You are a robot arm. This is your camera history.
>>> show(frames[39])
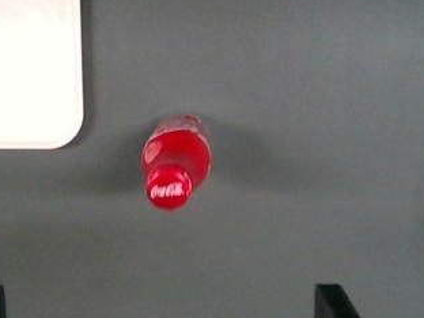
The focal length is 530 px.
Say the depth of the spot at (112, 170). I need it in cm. 50.6 cm.
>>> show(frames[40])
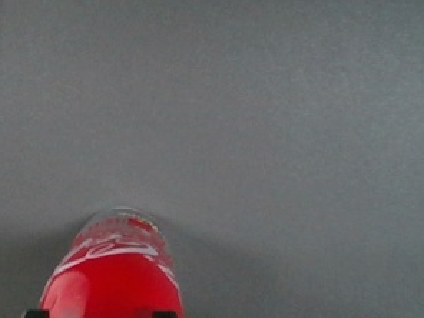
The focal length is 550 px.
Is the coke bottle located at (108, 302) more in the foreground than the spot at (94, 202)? Yes.
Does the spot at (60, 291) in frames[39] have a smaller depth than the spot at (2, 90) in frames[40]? No.
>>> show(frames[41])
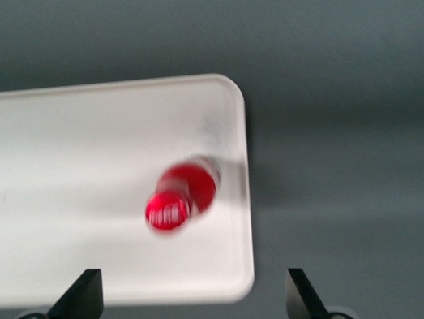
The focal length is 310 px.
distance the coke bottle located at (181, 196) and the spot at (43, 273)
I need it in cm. 30.0 cm.
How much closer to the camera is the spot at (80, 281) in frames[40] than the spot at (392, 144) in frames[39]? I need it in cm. 33.0 cm.
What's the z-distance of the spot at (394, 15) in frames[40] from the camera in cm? 30.8 cm.
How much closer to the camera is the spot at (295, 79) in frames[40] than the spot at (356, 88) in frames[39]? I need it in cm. 19.4 cm.
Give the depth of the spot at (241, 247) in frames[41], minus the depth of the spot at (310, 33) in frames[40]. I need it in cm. 7.3 cm.
